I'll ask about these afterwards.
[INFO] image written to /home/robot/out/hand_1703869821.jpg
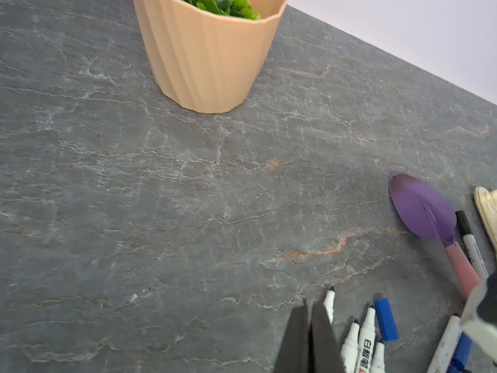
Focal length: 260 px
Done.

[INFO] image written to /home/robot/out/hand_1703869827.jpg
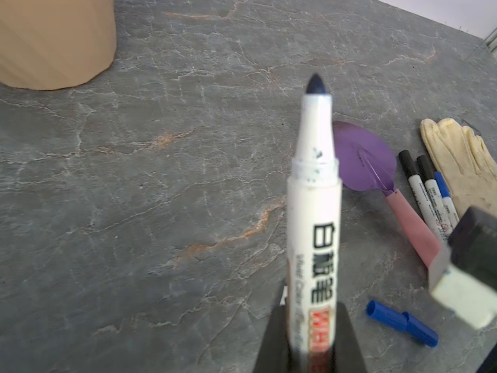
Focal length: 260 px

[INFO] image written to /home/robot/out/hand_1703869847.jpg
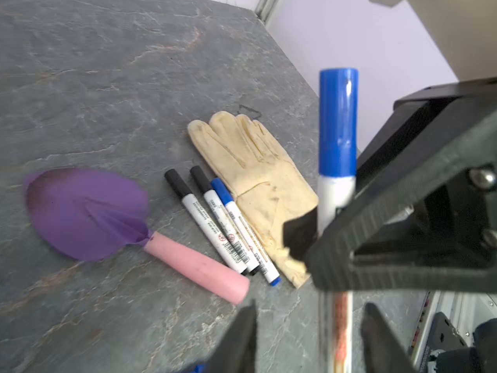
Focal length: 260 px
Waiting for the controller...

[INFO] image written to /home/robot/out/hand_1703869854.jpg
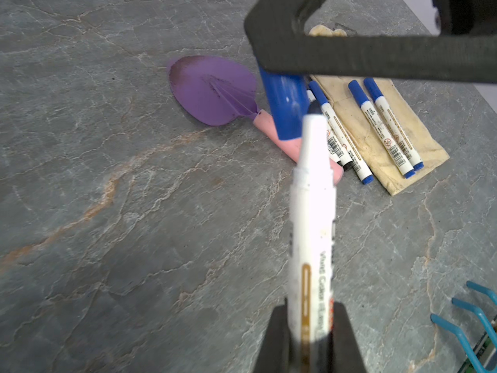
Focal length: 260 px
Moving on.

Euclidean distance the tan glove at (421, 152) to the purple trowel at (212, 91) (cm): 26.8
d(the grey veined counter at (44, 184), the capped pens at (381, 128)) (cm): 31.8
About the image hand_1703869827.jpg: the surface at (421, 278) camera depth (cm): 24.6
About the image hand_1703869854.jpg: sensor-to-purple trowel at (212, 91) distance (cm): 26.3
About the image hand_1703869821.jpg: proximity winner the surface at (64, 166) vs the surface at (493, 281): surface at (493, 281)
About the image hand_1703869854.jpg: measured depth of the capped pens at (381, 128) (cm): 29.0
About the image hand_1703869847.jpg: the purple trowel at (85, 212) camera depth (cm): 25.1
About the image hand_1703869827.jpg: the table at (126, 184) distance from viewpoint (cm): 23.9
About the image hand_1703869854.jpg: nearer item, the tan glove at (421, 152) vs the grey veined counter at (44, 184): grey veined counter
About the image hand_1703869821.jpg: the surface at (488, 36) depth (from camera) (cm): 45.3
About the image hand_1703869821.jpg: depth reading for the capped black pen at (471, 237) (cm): 30.3
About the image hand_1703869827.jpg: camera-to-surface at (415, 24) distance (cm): 47.4
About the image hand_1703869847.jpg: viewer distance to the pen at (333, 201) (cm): 9.1
